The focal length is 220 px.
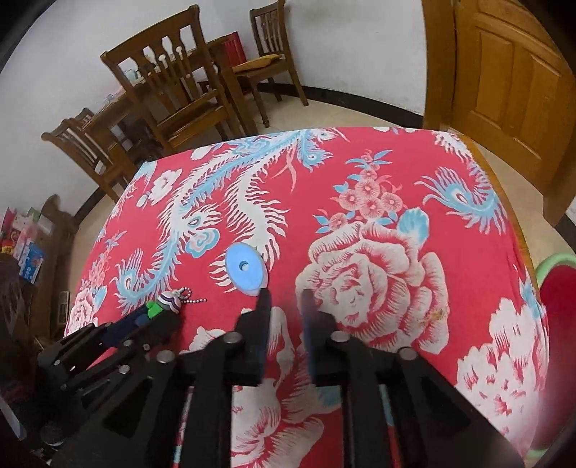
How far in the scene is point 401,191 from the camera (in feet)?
0.584

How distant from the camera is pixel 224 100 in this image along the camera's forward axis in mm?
852

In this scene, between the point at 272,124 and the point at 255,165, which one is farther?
the point at 272,124

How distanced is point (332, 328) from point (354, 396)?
0.128 feet

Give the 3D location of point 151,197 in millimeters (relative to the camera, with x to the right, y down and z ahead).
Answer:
(-201, -61, 283)

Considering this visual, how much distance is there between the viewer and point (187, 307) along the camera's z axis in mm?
167

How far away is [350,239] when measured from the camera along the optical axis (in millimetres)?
164

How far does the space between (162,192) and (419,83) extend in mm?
1275

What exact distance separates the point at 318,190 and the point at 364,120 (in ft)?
4.383

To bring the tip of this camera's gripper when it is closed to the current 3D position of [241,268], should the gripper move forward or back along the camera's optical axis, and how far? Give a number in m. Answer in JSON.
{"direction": "forward", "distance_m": 0.046}

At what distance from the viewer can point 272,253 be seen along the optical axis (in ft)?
0.577

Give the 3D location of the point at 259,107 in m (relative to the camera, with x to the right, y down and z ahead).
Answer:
(-0.178, -0.894, 1.314)

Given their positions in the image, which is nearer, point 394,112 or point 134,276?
point 134,276

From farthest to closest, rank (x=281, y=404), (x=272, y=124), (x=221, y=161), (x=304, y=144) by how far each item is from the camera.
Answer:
(x=272, y=124)
(x=221, y=161)
(x=304, y=144)
(x=281, y=404)

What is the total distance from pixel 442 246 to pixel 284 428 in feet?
0.562

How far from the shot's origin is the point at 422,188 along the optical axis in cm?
17.4

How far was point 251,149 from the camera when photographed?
0.900 feet

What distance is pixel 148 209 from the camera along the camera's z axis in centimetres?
26.6

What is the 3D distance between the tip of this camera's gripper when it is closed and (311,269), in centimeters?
3.9

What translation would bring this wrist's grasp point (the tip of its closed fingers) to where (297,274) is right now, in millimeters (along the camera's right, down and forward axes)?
(7, -10, 31)

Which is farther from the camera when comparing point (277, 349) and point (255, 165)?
point (255, 165)

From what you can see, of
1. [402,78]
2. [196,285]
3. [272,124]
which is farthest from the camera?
[272,124]

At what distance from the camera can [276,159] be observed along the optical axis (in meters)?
0.247

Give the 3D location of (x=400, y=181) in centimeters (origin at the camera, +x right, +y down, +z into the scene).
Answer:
(10.8, -5.4, 18.5)

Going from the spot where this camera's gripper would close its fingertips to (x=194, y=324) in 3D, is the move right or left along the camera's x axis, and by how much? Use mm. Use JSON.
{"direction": "left", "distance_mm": 73}

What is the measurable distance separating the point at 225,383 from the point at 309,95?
1.914 meters

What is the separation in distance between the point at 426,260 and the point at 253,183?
0.182 meters
